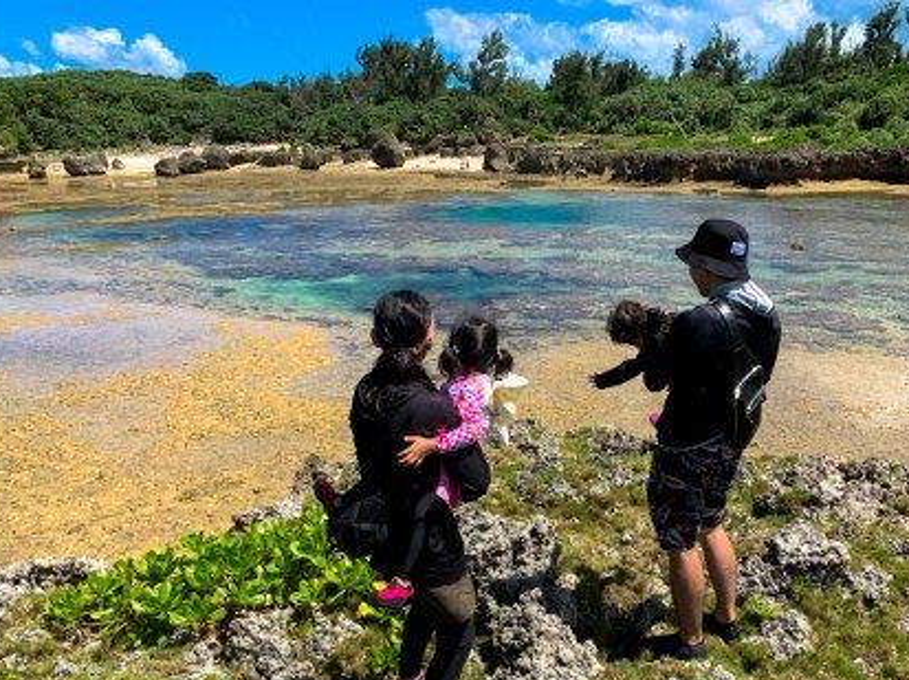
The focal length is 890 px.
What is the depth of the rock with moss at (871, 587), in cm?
573.4
